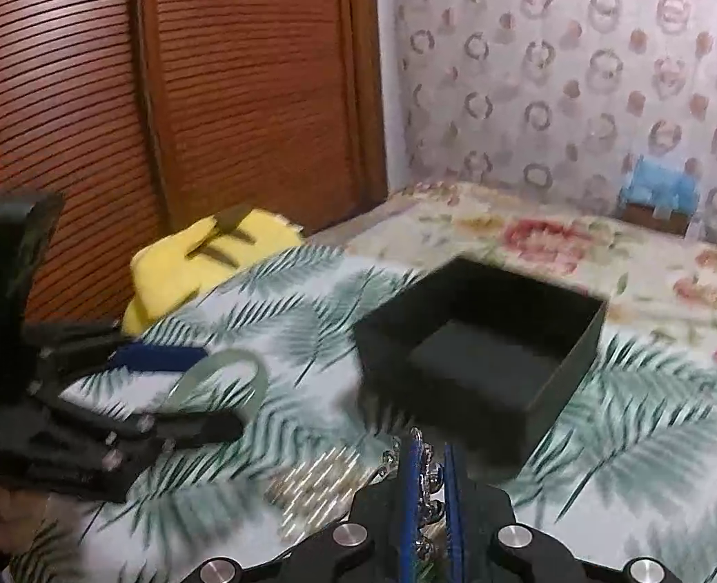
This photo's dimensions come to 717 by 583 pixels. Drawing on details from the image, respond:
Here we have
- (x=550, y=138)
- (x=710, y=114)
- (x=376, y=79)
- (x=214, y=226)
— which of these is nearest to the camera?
(x=214, y=226)

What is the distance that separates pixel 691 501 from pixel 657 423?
0.213 feet

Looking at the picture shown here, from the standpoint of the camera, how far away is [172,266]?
0.692 metres

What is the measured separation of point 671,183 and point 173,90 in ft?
6.361

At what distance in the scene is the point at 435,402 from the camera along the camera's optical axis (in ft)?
0.781

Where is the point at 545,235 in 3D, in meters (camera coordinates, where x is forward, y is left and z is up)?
(1.160, -0.541, 0.177)

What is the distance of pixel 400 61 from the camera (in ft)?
6.980

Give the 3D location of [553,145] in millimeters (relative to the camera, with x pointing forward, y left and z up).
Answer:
(1853, -922, 750)

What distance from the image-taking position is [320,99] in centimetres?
122.6

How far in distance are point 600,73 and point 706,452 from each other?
1976mm

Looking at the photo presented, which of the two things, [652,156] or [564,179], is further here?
[564,179]

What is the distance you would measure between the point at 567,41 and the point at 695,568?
83.11 inches

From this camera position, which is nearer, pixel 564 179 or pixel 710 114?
pixel 710 114

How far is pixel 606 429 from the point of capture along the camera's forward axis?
8.92 inches

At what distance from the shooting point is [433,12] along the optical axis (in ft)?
6.162

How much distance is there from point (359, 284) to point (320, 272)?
0.059 m

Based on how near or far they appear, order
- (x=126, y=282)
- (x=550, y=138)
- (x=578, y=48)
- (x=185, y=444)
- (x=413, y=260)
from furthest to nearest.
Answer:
(x=550, y=138) > (x=578, y=48) > (x=413, y=260) > (x=126, y=282) > (x=185, y=444)

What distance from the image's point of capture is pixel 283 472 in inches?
9.61

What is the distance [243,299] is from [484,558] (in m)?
0.416

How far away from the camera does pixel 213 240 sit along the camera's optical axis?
0.786 meters

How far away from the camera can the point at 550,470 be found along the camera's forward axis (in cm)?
21.1

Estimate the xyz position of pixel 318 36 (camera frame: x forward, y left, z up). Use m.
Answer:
(1.142, 0.154, 0.787)

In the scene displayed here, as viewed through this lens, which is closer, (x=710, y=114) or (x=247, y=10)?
(x=247, y=10)
